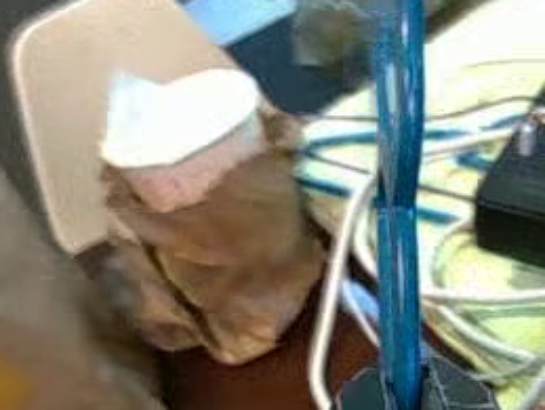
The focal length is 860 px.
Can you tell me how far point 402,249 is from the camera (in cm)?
11.2

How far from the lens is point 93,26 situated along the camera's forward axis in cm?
98.5

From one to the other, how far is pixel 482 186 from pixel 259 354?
15.8 centimetres

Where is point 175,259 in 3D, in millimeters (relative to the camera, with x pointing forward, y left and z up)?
(448, 49, -28)

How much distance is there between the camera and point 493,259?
382mm

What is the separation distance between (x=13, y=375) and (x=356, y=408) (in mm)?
311

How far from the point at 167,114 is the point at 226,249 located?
0.243 ft

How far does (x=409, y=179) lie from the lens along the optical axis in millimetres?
116

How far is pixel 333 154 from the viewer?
0.50m

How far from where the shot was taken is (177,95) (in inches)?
18.18

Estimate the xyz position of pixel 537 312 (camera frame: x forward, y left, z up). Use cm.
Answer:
(35.6, -11.2, -4.5)

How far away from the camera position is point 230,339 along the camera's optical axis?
1.528 feet

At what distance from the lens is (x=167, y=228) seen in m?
0.44

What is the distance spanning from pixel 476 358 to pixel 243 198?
0.479ft

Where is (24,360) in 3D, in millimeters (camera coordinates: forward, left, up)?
(376, 105, -67)

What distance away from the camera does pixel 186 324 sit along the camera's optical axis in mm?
462

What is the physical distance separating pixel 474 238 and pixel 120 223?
180 millimetres
